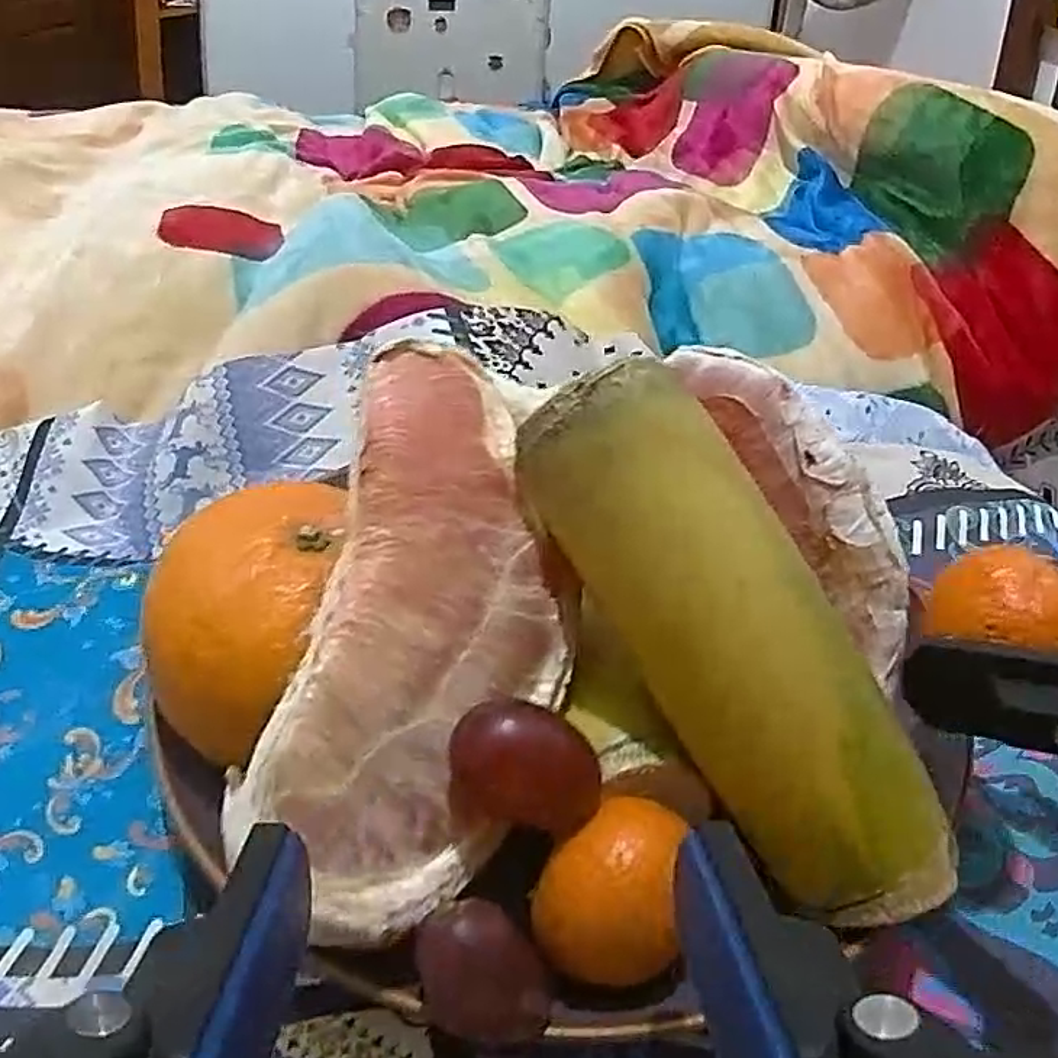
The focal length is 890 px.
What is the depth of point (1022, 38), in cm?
114.2
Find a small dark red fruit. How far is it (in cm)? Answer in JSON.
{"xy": [521, 767], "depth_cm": 13.9}
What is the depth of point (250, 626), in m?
0.159
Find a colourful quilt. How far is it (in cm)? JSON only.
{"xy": [955, 250], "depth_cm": 56.8}
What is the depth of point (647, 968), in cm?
14.0
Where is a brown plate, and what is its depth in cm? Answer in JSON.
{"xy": [665, 1009], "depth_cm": 13.9}
